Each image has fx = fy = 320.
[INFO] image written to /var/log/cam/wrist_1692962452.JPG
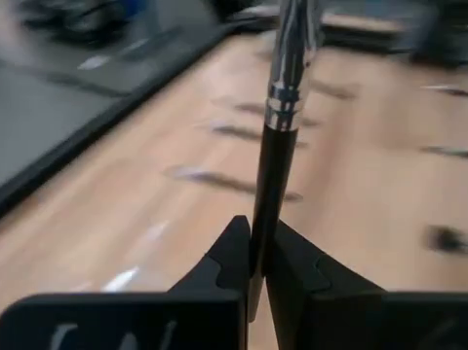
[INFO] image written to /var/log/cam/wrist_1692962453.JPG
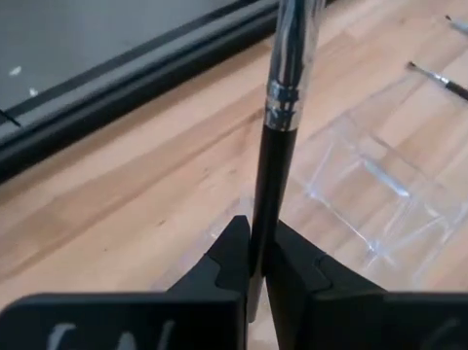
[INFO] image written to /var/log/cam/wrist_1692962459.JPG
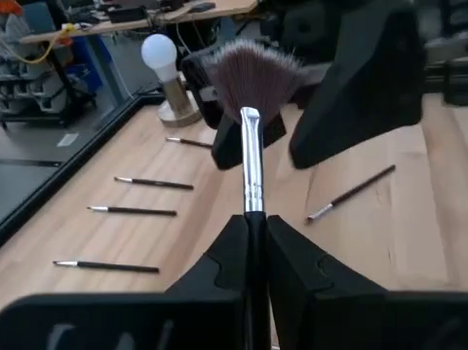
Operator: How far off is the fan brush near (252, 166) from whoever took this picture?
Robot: 0.107 m
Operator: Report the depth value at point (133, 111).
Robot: 0.669 m
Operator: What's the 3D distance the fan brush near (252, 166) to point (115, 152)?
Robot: 0.503 m
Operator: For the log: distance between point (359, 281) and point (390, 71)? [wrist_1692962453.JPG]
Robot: 0.279 m
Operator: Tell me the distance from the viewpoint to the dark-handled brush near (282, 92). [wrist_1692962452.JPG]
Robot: 0.065 m
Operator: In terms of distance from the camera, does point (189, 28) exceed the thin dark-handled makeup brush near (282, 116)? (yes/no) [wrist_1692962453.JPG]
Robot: yes
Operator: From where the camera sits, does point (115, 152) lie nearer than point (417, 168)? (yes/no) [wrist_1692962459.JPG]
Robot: no
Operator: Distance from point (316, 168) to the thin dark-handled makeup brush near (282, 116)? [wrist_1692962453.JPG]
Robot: 0.175 m
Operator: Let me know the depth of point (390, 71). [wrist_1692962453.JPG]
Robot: 0.289 m
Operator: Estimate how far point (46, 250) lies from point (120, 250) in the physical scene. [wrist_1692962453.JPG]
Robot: 0.046 m
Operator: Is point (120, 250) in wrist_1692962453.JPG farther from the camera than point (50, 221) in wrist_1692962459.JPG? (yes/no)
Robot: no
